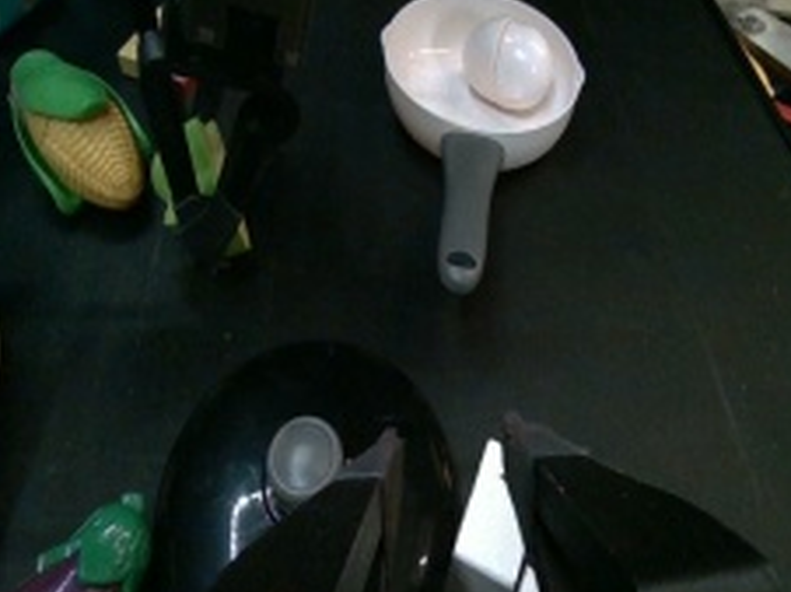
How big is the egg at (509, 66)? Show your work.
Real size ~ 5.0 cm
Edges: (467, 66), (551, 66)
Apparent size = 551 - 467 = 84 px
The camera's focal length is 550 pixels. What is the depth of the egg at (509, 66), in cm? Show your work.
Distance = focal length * real size / apparent size = 550 * 5.0 / 84 = 32.7 cm
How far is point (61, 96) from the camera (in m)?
0.266
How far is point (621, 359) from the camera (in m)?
0.277
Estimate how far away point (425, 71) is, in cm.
34.3
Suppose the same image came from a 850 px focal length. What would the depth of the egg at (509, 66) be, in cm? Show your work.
Distance = focal length * real size / apparent size = 850 * 5.0 / 84 = 50.6 cm
